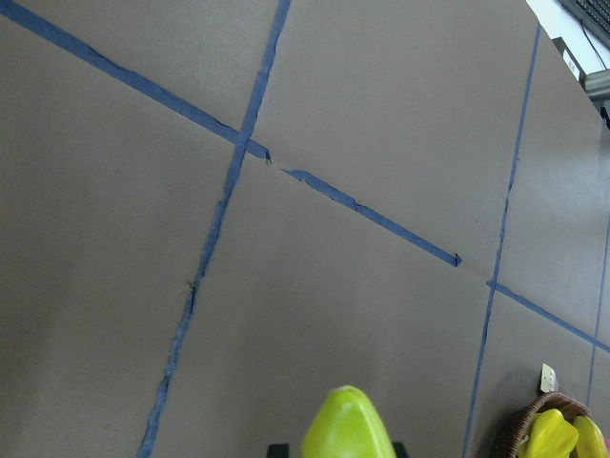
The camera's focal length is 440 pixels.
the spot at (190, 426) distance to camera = 0.302 metres
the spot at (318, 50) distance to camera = 0.374 metres
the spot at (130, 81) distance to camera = 0.274 metres
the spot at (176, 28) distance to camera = 0.294 metres
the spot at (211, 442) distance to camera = 0.312 metres
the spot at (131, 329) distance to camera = 0.276 metres
